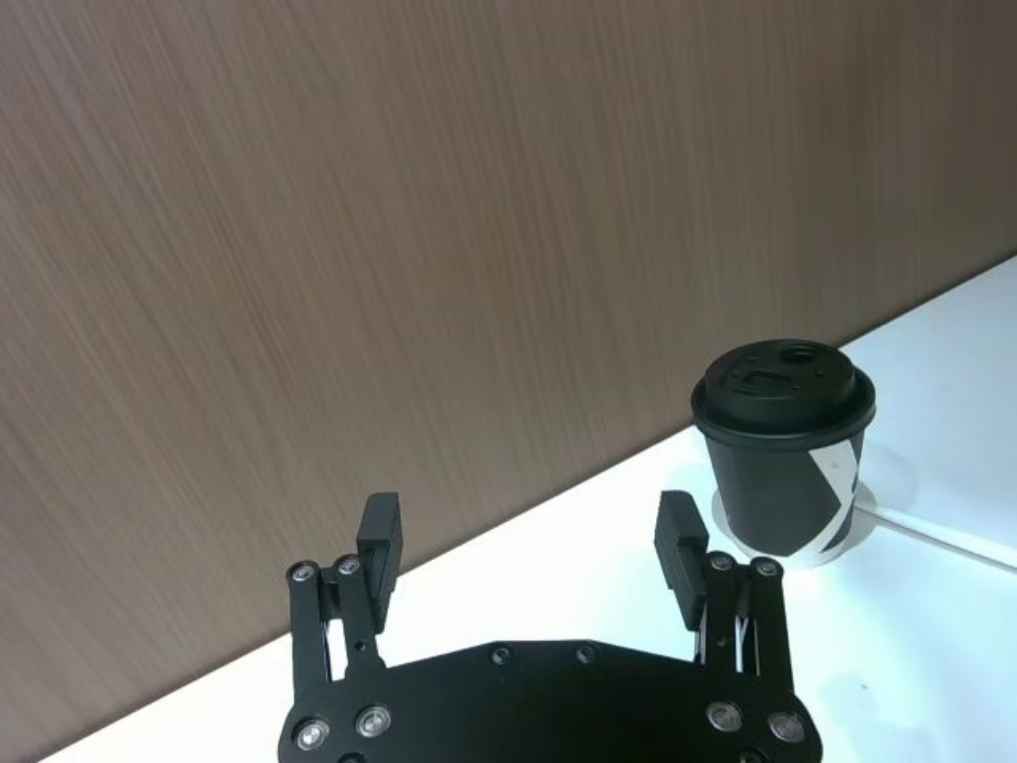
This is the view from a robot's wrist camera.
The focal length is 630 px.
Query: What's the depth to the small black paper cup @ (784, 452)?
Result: 29.4 centimeters
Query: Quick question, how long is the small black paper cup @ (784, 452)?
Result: 11.7 centimeters
